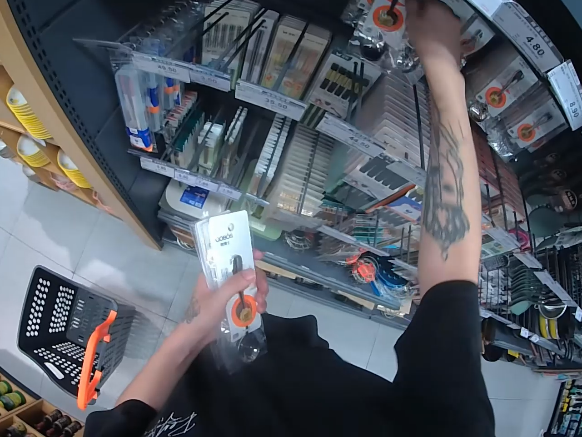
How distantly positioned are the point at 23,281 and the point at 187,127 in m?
1.529

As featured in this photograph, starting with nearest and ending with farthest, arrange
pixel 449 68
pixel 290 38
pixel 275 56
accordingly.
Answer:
1. pixel 449 68
2. pixel 290 38
3. pixel 275 56

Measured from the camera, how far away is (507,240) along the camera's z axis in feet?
1.452

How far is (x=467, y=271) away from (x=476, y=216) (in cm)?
6.2

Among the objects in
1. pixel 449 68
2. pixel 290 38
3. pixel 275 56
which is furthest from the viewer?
pixel 275 56

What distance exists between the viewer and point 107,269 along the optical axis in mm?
1302

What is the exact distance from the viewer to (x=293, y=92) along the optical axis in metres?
0.710

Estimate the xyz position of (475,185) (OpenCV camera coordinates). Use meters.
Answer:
(0.212, -0.042, 0.269)

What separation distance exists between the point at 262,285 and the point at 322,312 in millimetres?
1303

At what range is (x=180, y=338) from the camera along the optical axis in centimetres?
31.3

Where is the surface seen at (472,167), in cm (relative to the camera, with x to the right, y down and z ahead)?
(20.7, -6.1, 26.8)

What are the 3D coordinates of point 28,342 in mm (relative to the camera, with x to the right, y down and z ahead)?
(-1066, 485, 679)

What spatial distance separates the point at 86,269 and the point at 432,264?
5.416 feet

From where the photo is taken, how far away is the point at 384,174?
554mm

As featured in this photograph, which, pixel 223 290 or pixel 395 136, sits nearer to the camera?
pixel 223 290

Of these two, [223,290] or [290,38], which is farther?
[290,38]

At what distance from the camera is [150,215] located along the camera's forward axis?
1047 mm

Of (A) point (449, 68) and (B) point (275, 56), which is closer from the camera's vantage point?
(A) point (449, 68)

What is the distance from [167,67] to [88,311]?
4.548ft

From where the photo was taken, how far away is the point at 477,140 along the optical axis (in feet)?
1.957

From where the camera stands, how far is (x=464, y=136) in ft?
0.854

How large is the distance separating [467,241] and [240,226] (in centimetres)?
27.4

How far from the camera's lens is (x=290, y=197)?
79.6cm
